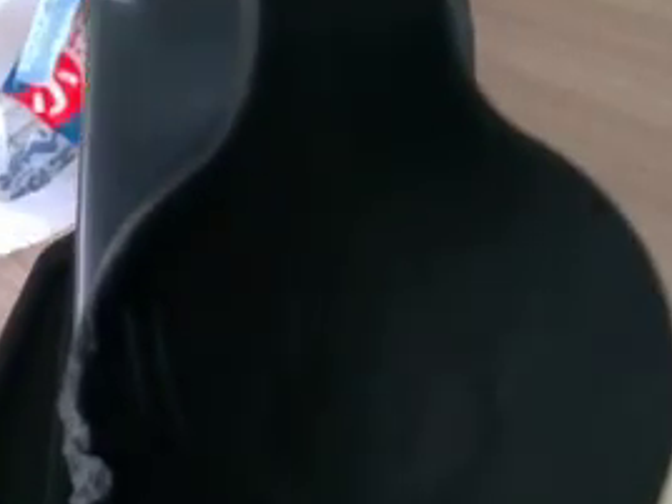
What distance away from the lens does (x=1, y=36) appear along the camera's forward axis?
57.6 cm

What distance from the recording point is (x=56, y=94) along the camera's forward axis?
449 millimetres

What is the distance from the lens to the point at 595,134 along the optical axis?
48.3 centimetres

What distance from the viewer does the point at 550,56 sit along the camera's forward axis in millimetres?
514

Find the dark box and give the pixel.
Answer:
[156,73]

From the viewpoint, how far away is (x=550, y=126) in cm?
49.2
